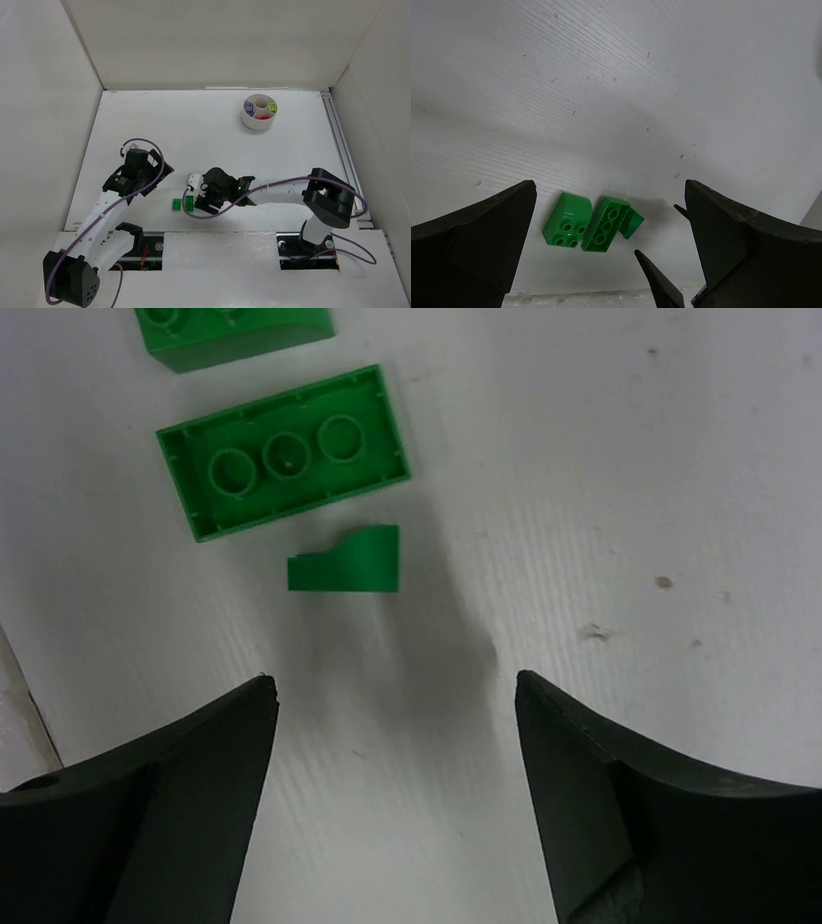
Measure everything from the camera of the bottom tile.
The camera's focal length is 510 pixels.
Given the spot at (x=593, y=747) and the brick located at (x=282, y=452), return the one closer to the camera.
the spot at (x=593, y=747)
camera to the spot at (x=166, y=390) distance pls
about 0.145 m
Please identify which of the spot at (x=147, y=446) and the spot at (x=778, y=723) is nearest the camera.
the spot at (x=147, y=446)
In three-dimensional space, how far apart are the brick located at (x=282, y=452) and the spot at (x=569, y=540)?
about 0.090 m
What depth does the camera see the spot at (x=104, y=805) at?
about 0.067 m
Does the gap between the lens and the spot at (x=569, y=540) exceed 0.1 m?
yes
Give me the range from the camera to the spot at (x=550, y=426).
about 0.152 m
